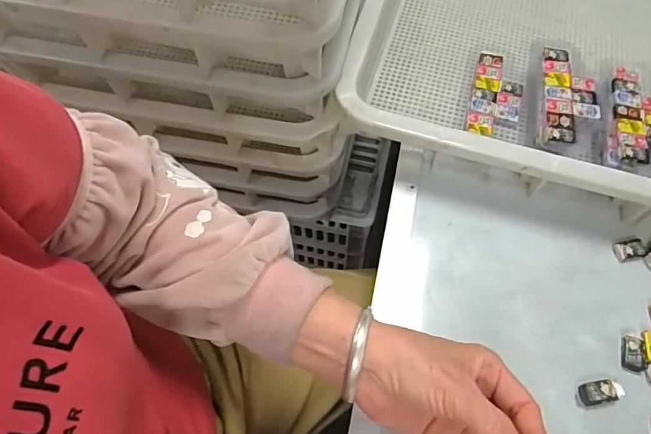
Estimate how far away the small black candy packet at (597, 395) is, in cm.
38.8
